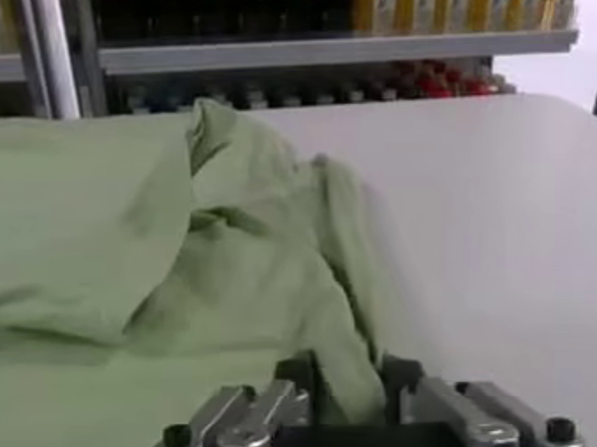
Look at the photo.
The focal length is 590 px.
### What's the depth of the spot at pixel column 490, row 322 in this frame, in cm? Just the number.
24.7

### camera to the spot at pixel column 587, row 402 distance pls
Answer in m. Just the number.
0.206

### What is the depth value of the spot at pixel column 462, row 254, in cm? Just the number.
29.6

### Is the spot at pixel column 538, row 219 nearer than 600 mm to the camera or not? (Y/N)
Y.

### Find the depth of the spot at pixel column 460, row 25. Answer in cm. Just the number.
94.5

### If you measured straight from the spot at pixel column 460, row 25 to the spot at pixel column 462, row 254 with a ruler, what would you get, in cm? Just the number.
75.3

